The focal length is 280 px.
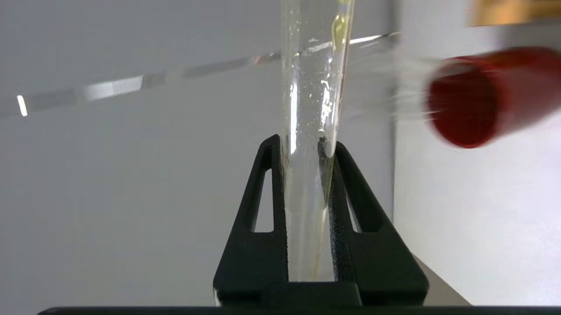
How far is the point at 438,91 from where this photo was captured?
10.90 inches

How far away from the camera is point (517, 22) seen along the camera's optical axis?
0.192 metres

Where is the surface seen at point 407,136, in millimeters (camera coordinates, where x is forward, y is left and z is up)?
(451, -208, 31)

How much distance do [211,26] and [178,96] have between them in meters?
0.092

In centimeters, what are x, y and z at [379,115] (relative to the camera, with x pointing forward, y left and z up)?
(46.6, -16.8, 6.6)

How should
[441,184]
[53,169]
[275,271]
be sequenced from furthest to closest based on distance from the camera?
[441,184] > [53,169] > [275,271]

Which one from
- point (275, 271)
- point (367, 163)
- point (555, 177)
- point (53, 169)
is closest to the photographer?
point (275, 271)

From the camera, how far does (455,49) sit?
13.06 inches

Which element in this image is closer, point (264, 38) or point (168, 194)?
point (264, 38)

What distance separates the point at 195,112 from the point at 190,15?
0.369 ft

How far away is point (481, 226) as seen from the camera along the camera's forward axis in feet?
1.203

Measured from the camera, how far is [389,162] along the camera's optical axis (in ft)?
1.669

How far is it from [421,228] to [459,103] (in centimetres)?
27.6

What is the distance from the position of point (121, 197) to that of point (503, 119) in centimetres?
41.5

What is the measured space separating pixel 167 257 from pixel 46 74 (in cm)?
28.0

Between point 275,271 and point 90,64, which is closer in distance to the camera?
point 275,271

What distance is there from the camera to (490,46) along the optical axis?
293mm

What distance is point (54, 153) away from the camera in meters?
0.321

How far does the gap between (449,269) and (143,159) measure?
0.484 metres

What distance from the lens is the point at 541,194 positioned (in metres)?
0.288

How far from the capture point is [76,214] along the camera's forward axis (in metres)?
0.354

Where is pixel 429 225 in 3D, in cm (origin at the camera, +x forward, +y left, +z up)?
(45.9, -24.8, -11.4)

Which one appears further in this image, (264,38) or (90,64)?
(264,38)
